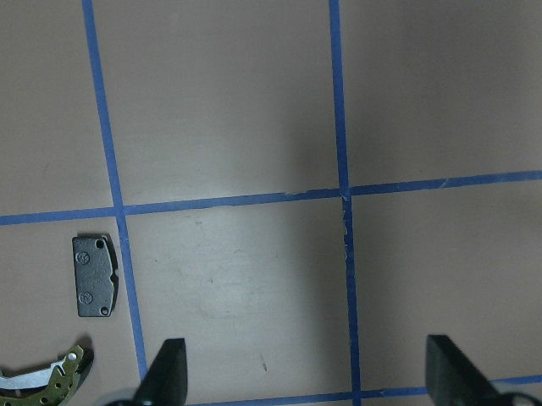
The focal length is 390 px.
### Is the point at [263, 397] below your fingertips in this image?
Yes.

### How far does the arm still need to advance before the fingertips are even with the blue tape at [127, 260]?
10 in or so.

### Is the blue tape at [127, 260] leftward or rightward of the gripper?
That's left.

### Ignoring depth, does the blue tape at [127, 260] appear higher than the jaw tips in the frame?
Yes.

